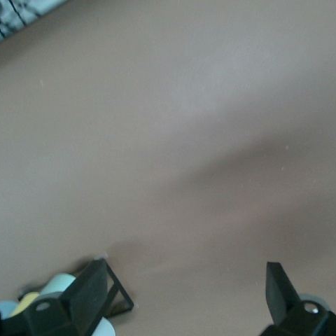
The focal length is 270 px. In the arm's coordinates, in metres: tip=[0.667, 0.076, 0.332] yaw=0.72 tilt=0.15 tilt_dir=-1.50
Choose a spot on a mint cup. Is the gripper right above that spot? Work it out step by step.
Mint cup: pixel (58, 283)
Where the gripper would land: (215, 158)
Offset right in the image ~ -0.268 m
Offset up in the image ~ -0.200 m
Image right, in the arm's axes = (cos(yaw), sin(yaw)) = (cos(0.72), sin(0.72)) = (0.752, 0.659)
Image up, in the arm's axes = (-sin(yaw), cos(yaw)) = (-0.659, 0.752)
Move = offset right * image right + offset up * image up = -0.268 * (0.752, 0.659) + (-0.200) * (-0.659, 0.752) = (-0.070, -0.327) m
Target = tip + move = (0.667, 0.076) + (-0.070, -0.327) = (0.597, -0.251) m
Length of the move = sqrt((-0.070)**2 + (-0.327)**2) = 0.334 m
Lined up (within 0.02 m)? 0.334 >= 0.02, so no
